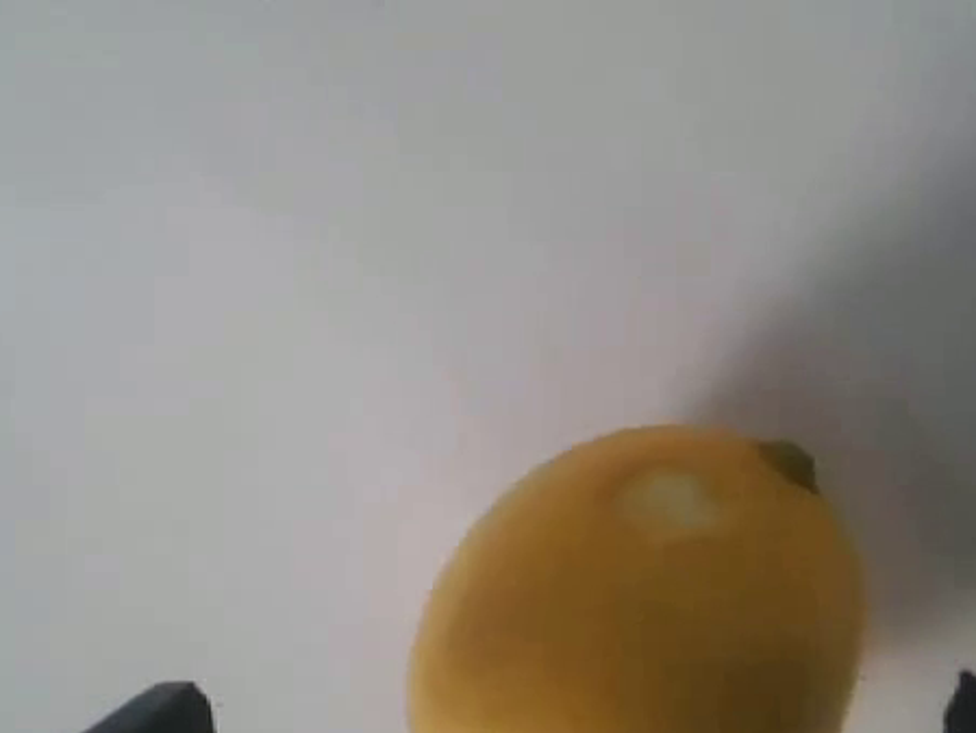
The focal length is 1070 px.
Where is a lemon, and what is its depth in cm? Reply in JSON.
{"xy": [637, 651], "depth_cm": 12.1}
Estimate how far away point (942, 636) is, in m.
0.161
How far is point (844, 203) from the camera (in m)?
0.163
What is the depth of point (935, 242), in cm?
15.9
